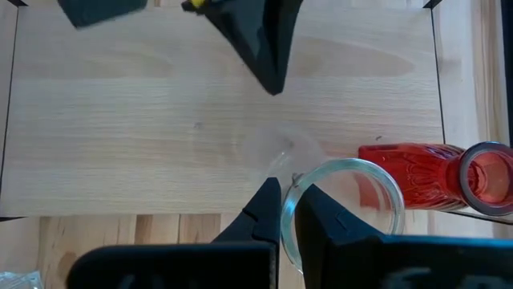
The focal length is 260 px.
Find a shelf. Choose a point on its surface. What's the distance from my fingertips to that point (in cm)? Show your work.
Where the fingertips would meet: at (286, 189), depth ≈ 10.9 cm
Shelf: at (145, 129), depth ≈ 23.8 cm
Forward = object depth - fingertip depth = 23.8 - 10.9 = 12.9 cm
Right of the fingertips ≈ -11.6 cm
Down from the fingertips ≈ -3.3 cm
Total distance = √(forward² + right² + down²) = √(12.9² + (-11.6)² + (-3.3)²) = 17.7 cm
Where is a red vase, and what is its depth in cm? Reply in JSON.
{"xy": [429, 178], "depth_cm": 16.3}
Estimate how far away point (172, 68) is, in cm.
24.5
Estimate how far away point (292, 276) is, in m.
0.271
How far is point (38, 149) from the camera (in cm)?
23.3
